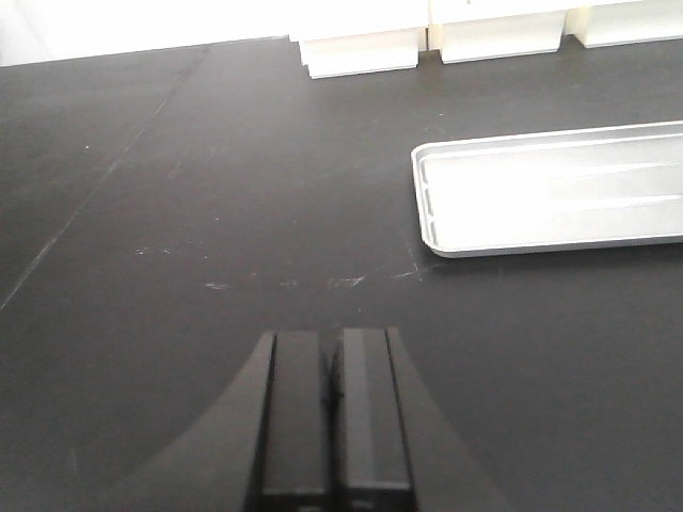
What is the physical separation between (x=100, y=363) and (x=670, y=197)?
0.373 metres

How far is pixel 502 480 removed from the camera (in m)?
0.222

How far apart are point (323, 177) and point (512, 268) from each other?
179 mm

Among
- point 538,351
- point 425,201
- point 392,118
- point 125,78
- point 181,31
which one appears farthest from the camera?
point 181,31

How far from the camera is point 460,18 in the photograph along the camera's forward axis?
1.787 ft

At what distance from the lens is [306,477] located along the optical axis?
76 mm

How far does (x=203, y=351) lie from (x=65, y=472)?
0.086 m

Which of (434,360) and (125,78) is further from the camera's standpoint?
(125,78)

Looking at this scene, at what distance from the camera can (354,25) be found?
566 mm

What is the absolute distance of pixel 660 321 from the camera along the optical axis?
27.3 cm

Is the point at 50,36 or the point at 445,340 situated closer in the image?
the point at 445,340

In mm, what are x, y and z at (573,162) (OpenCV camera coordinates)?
(182, -54, 395)

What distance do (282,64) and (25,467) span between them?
0.553m

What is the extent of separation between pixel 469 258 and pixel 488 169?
0.105m

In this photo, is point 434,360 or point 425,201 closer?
point 434,360

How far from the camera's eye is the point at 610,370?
0.254 meters

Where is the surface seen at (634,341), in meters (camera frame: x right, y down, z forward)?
(0.152, 0.054, 0.265)

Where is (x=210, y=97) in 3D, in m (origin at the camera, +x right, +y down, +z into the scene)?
(-0.144, -0.163, 0.626)

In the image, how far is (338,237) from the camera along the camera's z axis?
0.368 metres

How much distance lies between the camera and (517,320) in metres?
0.286

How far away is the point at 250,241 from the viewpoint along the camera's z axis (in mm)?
378

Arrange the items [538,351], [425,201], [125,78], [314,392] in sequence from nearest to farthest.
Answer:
[314,392] < [538,351] < [425,201] < [125,78]

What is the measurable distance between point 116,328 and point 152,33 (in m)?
0.631
